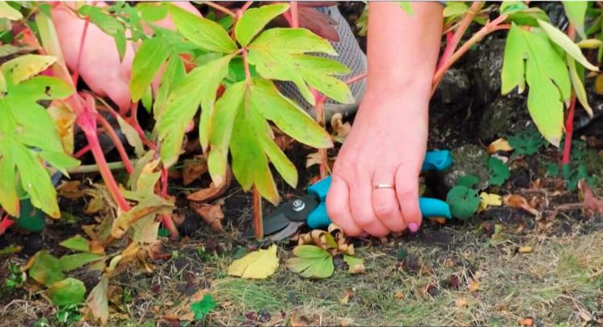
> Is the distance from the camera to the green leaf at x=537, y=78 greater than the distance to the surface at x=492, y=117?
no
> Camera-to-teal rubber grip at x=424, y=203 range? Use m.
1.087 m
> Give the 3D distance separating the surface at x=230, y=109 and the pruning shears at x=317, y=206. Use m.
0.186 m
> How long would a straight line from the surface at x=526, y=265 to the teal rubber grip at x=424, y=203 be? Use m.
0.111 m
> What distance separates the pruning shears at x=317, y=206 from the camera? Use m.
1.116 m
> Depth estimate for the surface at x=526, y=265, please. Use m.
1.030 m
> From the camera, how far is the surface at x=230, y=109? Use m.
0.965 m
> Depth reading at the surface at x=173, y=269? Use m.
1.058 m
